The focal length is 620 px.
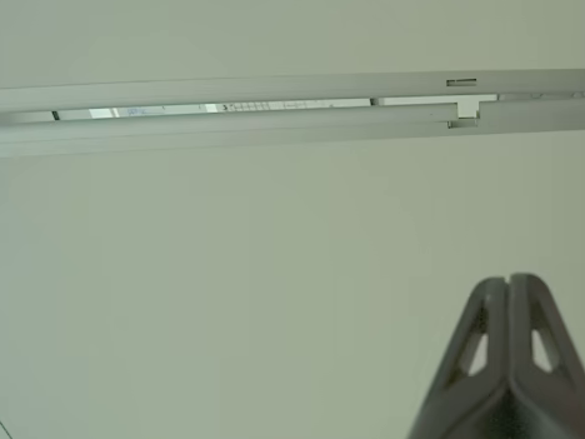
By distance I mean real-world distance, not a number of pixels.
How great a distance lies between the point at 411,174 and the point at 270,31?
208 mm

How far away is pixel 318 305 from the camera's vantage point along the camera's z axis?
2.717 ft

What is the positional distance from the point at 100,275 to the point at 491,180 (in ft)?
1.666

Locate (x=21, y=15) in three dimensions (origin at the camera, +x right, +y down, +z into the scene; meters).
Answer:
(-0.256, -0.199, 0.711)

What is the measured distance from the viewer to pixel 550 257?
2.372ft

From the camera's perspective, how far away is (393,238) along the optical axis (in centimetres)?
75.2

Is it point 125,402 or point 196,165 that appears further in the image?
point 125,402

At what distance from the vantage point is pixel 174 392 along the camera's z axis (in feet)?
3.190

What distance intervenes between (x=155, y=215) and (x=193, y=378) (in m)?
0.270

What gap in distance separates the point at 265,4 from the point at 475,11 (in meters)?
0.207

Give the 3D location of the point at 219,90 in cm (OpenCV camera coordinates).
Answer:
(-7.2, -13.3, 69.9)

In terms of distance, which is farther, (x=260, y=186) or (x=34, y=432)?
(x=34, y=432)

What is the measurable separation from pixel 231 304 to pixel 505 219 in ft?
1.227

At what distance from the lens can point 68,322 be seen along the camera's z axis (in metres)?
0.936

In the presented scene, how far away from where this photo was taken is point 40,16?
0.707 metres

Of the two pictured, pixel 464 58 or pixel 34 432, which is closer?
pixel 464 58

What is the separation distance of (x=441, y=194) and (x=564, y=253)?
177mm

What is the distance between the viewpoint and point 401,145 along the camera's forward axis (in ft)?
2.250

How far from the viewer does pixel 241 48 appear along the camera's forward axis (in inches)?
26.63

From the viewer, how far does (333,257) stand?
2.571ft

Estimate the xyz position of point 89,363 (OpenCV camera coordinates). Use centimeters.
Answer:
(-27.4, 20.5, 97.4)
